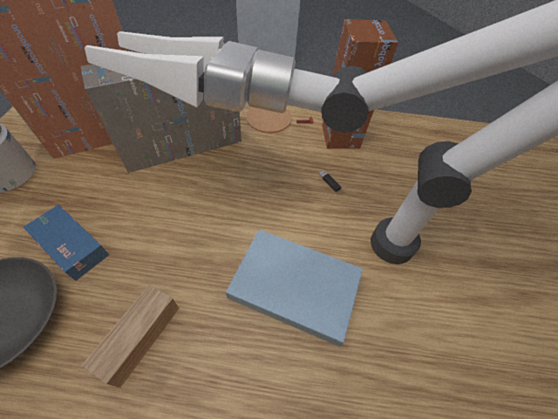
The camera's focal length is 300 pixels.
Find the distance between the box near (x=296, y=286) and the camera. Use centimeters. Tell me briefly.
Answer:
The box near (x=296, y=286) sits 41.7 cm from the camera.
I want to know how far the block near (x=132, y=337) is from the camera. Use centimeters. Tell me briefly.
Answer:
Looking through the camera, the block near (x=132, y=337) is about 35.4 cm away.
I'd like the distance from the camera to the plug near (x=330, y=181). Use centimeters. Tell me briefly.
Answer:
In camera coordinates, the plug near (x=330, y=181) has a depth of 55.4 cm.
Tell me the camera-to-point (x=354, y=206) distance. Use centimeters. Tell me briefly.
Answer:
The camera sees point (x=354, y=206) at a depth of 53.5 cm.
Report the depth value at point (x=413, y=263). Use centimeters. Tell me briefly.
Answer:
The depth of point (x=413, y=263) is 47.6 cm.
